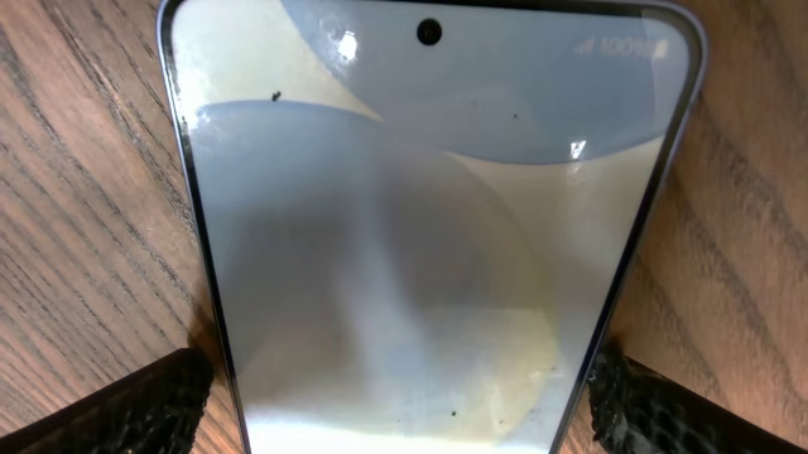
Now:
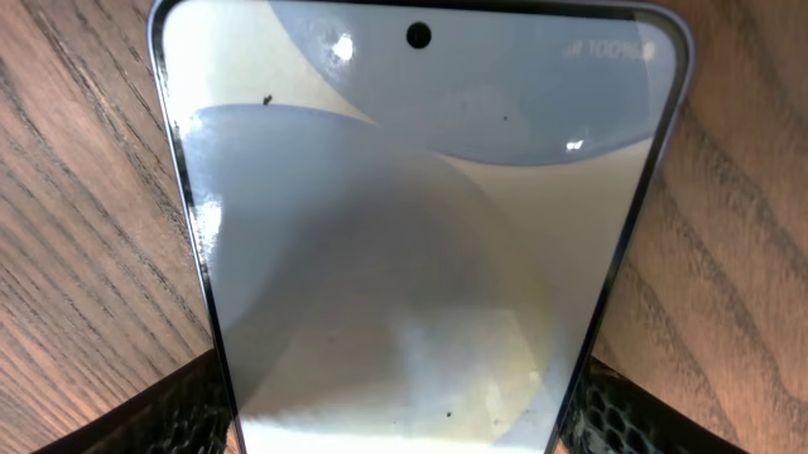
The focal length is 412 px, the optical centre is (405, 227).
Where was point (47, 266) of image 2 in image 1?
[58, 263]
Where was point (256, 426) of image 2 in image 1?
[264, 422]
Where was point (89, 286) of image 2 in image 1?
[99, 283]
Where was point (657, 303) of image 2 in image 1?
[668, 304]
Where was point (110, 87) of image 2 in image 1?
[124, 84]
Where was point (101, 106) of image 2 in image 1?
[115, 103]
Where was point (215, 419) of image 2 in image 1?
on the gripper
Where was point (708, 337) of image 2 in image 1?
[719, 339]
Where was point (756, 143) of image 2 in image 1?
[773, 144]
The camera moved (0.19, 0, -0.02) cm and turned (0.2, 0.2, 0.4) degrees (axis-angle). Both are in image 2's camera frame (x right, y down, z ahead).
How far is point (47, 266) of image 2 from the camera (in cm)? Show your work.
In image 1: (58, 263)
Lens distortion: small
Without the rotation = (58, 263) rotated by (-0.2, -0.2, -0.4) degrees = (56, 267)
Parallax in x = 56 - 47 = 9 px, too small to triangulate
Depth by eye ≈ 8.4 cm
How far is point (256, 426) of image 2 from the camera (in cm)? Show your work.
In image 1: (264, 422)
Lens distortion: small
Without the rotation = (264, 422) rotated by (-0.2, -0.2, -0.4) degrees = (264, 425)
Parallax in x = 264 - 256 = 8 px, too small to triangulate
Depth by eye ≈ 9.3 cm
